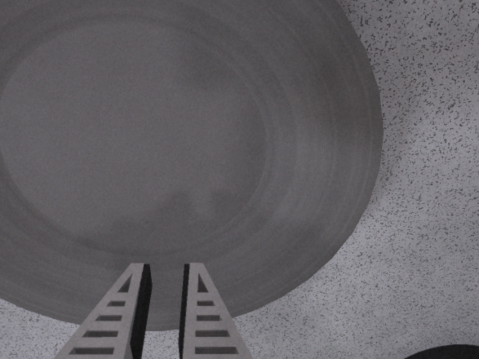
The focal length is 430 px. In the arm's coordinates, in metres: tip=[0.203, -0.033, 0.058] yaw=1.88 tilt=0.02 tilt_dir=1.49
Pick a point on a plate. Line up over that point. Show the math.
Plate: pixel (157, 135)
Spot straight below the gripper: (179, 146)
Gap right in the image ≈ -0.011 m
Gap up in the image ≈ 0.007 m
Image right, in the arm's axes = (cos(yaw), sin(yaw)) = (cos(1.88), sin(1.88)) = (-0.304, 0.953)
Image up, in the arm's axes = (-sin(yaw), cos(yaw)) = (-0.953, -0.304)
Move = gap right × image right + gap up × image up = -0.011 × (-0.304, 0.953) + 0.007 × (-0.953, -0.304) = (-0.003, -0.013) m
Target = tip + move = (0.203, -0.033) + (-0.003, -0.013) = (0.200, -0.046) m
Length of the move = √((-0.003)² + (-0.013)²) = 0.013 m
Lined up before moving (within 0.02 m)? 0.013 < 0.02, so yes
